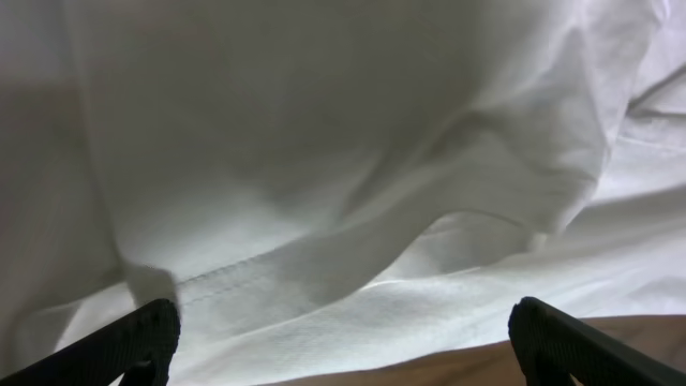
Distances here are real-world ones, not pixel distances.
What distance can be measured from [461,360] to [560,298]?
5.9cm

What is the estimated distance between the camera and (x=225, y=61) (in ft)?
0.282

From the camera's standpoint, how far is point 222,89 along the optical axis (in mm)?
89

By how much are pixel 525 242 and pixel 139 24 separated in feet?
0.434

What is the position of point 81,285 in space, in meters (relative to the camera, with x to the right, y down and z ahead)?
(-0.077, 0.027, 0.101)

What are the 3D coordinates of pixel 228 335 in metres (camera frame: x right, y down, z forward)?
(-0.037, 0.045, 0.111)

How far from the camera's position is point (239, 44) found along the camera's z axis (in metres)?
0.086

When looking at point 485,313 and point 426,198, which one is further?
point 485,313

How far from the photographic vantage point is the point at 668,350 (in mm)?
241

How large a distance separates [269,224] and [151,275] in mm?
36

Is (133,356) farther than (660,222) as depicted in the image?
No

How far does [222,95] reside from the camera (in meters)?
0.089

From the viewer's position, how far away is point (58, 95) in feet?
0.279

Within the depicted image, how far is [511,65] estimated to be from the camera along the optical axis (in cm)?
11.2

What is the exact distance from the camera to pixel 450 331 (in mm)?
138

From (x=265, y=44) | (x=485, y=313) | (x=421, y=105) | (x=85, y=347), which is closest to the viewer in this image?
(x=85, y=347)

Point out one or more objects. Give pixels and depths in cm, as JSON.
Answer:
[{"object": "cloth", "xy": [354, 161], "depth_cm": 10.6}]

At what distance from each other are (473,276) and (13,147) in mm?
145
